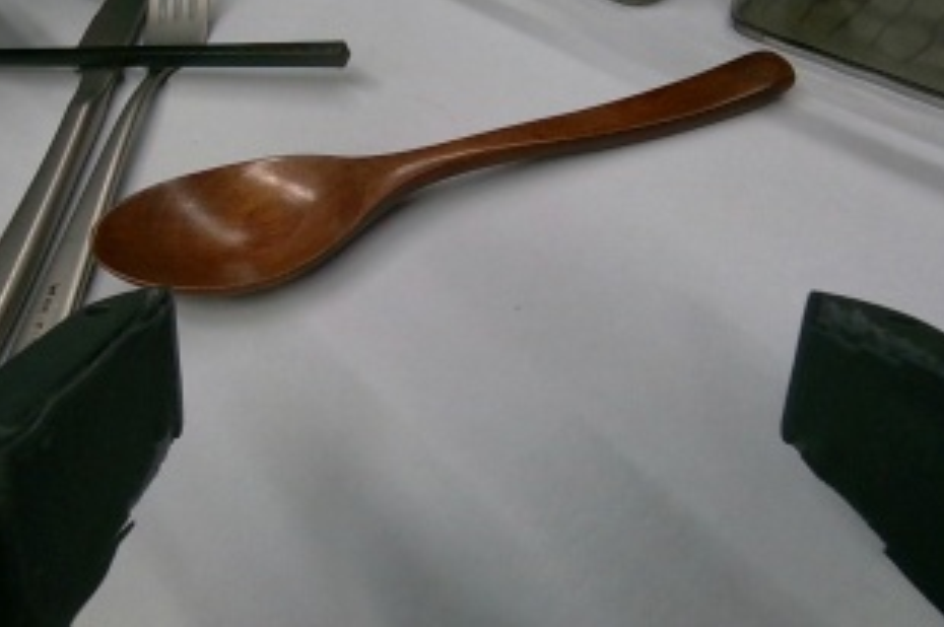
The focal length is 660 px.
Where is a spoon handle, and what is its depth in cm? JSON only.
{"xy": [744, 83], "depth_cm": 17.1}
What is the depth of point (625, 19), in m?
0.202
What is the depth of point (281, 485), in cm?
13.0
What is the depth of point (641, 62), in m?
0.189
